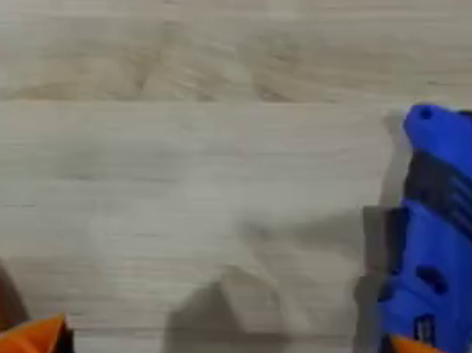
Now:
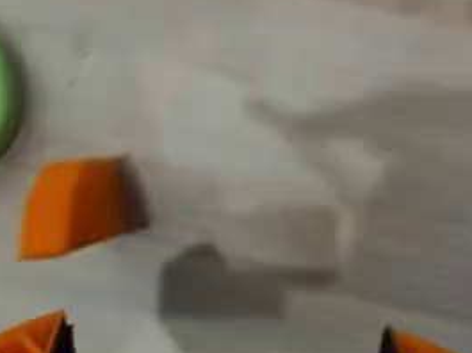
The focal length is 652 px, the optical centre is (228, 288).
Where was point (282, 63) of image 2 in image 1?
[113, 160]
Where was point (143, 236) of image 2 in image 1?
[25, 326]
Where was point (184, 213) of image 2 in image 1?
[53, 300]
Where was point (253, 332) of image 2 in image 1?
out of view
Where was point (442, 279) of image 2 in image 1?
[285, 308]
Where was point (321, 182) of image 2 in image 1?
[166, 249]
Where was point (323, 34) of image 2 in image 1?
[140, 132]
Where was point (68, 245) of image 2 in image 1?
out of view
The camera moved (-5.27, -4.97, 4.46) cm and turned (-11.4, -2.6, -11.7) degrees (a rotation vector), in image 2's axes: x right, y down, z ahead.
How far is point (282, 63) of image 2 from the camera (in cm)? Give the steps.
In image 1: (113, 160)
Lens distortion: small
With the camera's turn undone = (113, 160) rotated by (11.4, 2.6, 11.7) degrees = (180, 1)
Shift in x = 180 − 282 = -102 px
Pixels from centre = 180 − 228 = -48 px
Depth = (focal length × move right − pixels from centre × move ahead) ÷ shift = (652 × (-5.27) − (-48) × 4.46) ÷ (-102) = (-3436.04 − (-214.08)) ÷ (-102) = -3221.96 ÷ (-102) = 31.6 cm
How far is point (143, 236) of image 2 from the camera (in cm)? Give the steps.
In image 1: (25, 326)
Lens distortion: small
With the camera's turn undone = (25, 326) rotated by (11.4, 2.6, 11.7) degrees = (64, 158)
Shift in x = 64 − 143 = -79 px
Pixels from centre = 64 − 228 = -164 px
Depth = (focal length × move right − pixels from centre × move ahead) ÷ shift = (652 × (-5.27) − (-164) × 4.46) ÷ (-79) = (-3436.04 − (-731.44)) ÷ (-79) = -2704.6 ÷ (-79) = 34.2 cm
